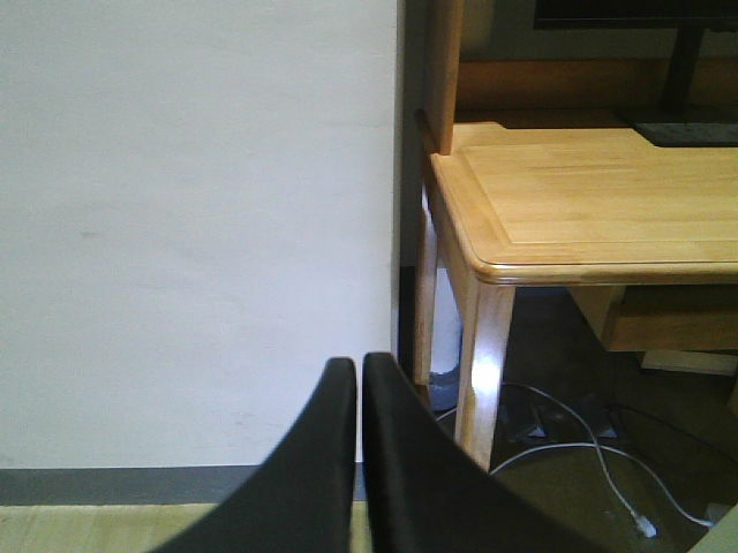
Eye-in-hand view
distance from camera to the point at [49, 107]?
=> 75.3cm.
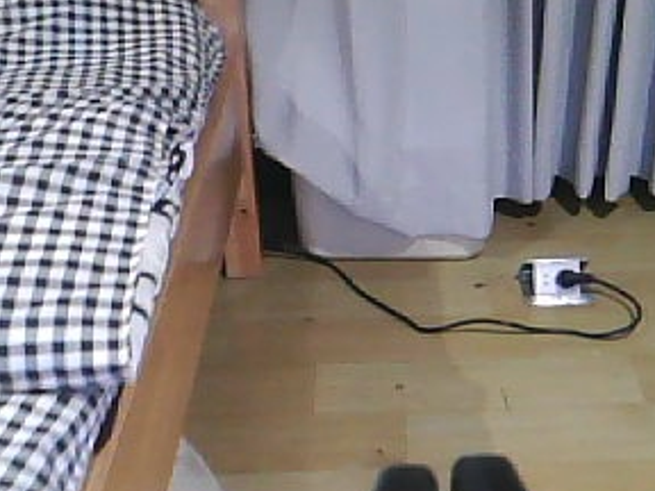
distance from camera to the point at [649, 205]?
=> 218.2cm.
